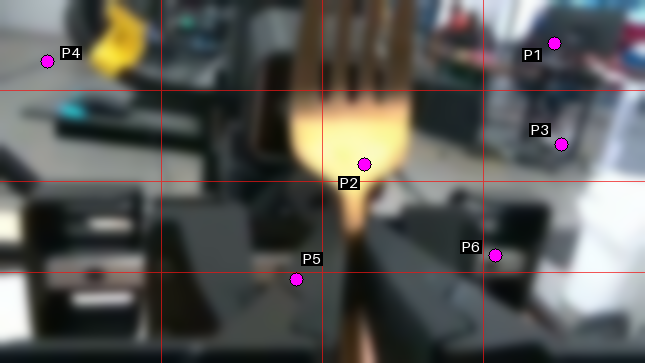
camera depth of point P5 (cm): 7.5
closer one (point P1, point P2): point P2
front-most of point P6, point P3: point P6
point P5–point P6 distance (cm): 13.1
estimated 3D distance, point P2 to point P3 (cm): 487.9
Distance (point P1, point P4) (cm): 475.2
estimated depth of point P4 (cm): 459.7
